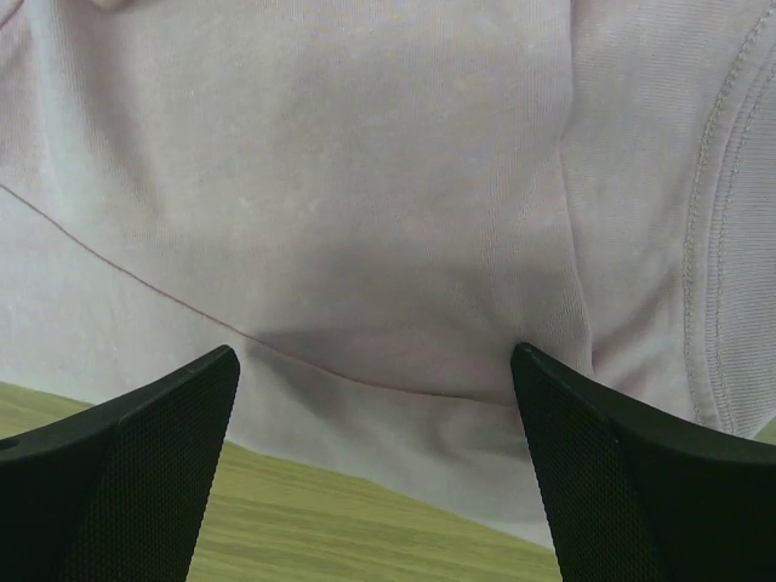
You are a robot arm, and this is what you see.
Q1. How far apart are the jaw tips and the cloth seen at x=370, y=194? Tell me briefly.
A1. Right now, the cloth seen at x=370, y=194 is 50 mm from the gripper tips.

